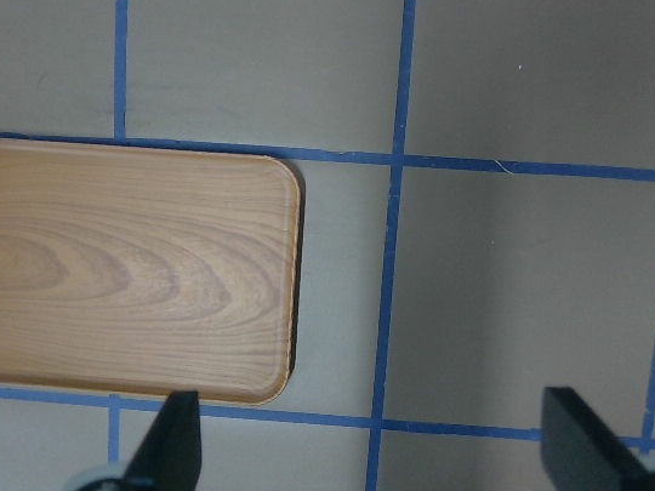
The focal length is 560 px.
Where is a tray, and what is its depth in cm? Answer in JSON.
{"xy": [121, 269], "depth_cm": 50.5}
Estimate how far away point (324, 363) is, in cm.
50.8
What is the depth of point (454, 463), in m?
0.513
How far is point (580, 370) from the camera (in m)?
0.499
